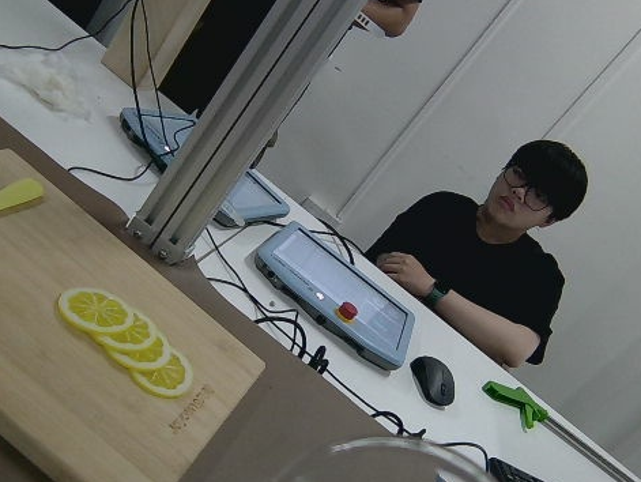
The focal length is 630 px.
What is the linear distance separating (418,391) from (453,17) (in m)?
1.693

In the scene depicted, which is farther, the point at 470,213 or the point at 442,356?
the point at 470,213

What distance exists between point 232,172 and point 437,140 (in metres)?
1.927

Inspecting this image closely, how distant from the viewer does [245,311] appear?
88.9 cm

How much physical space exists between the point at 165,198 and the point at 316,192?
1969 millimetres

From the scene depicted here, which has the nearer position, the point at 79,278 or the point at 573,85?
the point at 79,278

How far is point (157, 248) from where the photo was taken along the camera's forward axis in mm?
647

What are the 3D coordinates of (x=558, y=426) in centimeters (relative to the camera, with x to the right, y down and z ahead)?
(48.6, 37.9, 127.1)

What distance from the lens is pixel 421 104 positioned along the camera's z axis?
2.410 meters

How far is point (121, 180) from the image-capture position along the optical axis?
95.8 cm

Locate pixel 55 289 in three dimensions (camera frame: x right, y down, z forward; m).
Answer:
(-0.212, 0.039, 0.504)

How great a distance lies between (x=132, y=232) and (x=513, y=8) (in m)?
1.997

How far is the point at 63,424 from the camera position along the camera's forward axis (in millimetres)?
409

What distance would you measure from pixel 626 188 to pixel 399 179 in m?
0.842

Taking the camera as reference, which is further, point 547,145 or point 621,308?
point 621,308

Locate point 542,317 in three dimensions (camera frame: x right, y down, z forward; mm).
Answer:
(527, 183, 1489)

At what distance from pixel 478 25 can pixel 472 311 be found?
4.327ft

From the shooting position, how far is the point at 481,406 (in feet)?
3.720

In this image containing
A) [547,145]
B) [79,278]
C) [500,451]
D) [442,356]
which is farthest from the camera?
[547,145]

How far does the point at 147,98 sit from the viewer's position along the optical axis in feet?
4.170

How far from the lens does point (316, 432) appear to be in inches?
23.57

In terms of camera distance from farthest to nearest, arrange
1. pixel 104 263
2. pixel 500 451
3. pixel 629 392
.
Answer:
pixel 629 392 → pixel 500 451 → pixel 104 263

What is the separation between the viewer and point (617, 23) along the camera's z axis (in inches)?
86.32
